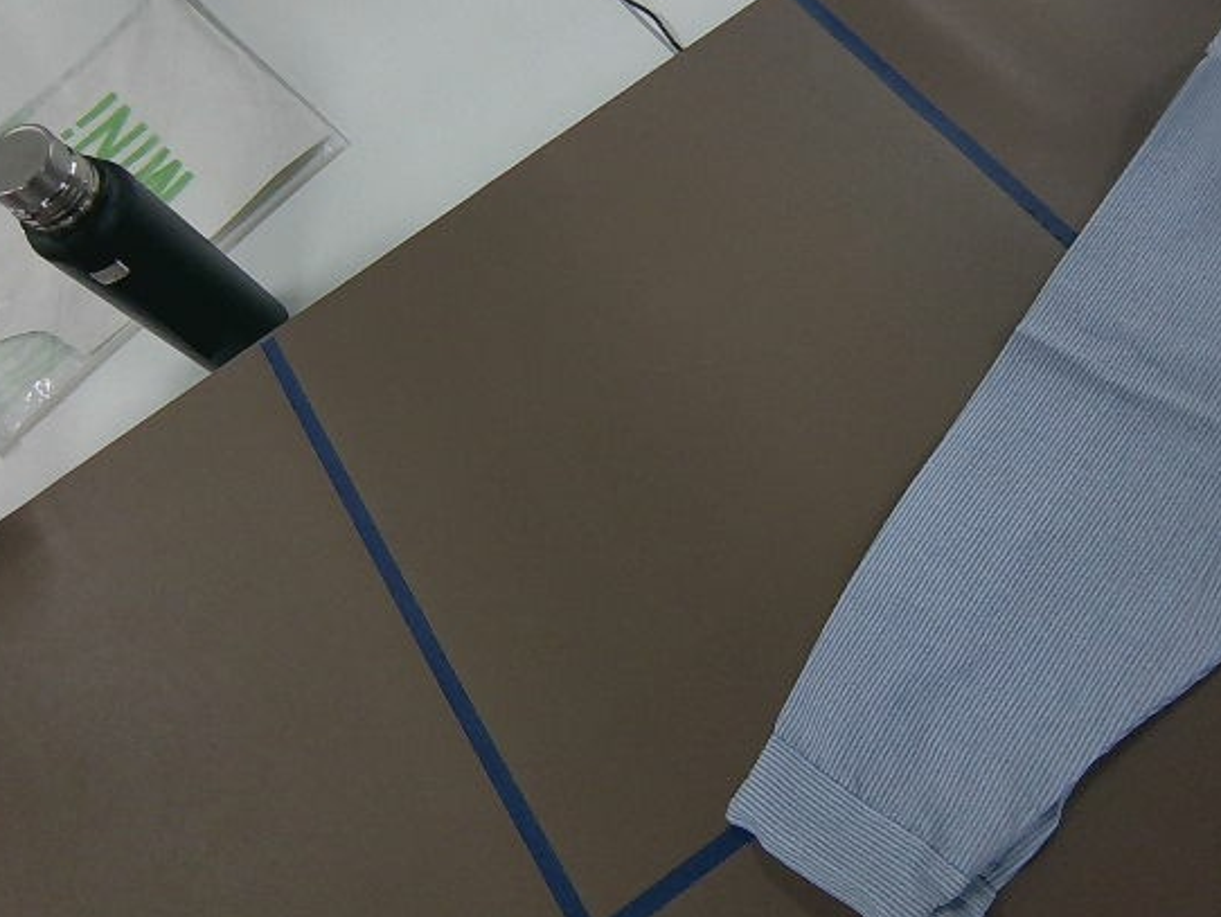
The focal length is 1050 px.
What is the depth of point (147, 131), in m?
0.87
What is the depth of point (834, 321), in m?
0.57
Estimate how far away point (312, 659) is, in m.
0.56
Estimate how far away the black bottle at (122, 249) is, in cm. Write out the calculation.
Actual span ≈ 6.5 cm
Endpoints: (90, 288), (161, 203)
Span in pixels = √((161 − 90)² + (288 − 203)²) = 111 px
Depth = focal length × actual span / span in pixels = 1050 × 6.5 / 111 = 61.5 cm
